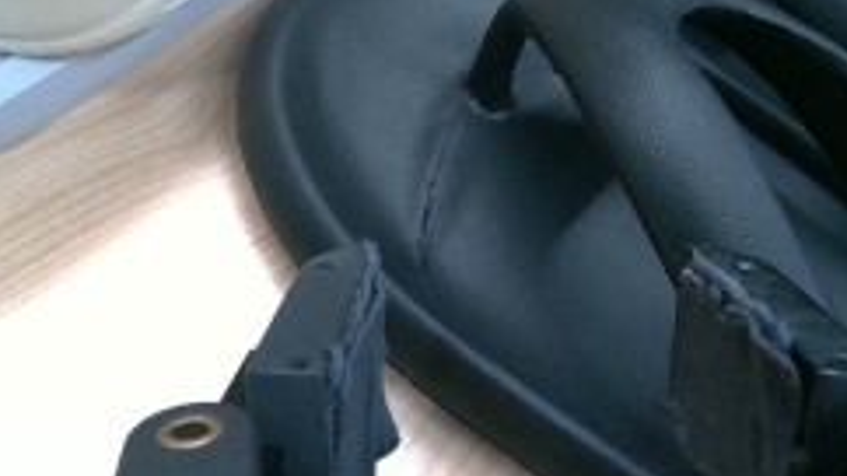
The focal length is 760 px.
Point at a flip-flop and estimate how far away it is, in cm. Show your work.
Location: (540, 194)
Opposite edges: (525, 459), (840, 53)
Apparent size = √((840 - 525)² + (459 - 53)²) = 514 px
Real size ≈ 11.7 cm
Depth = focal length × real size / apparent size = 760 × 11.7 / 514 = 17.3 cm
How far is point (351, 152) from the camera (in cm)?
17.2
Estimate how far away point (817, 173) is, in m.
0.205
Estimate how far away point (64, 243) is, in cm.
16.4
